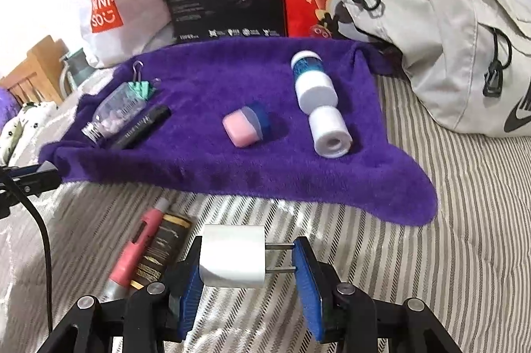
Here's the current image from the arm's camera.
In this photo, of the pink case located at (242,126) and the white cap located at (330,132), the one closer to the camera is the white cap.
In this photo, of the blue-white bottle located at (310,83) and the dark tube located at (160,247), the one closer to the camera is the dark tube.
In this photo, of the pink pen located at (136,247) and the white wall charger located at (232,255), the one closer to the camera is the white wall charger.
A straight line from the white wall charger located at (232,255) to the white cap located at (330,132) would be 114 mm long.
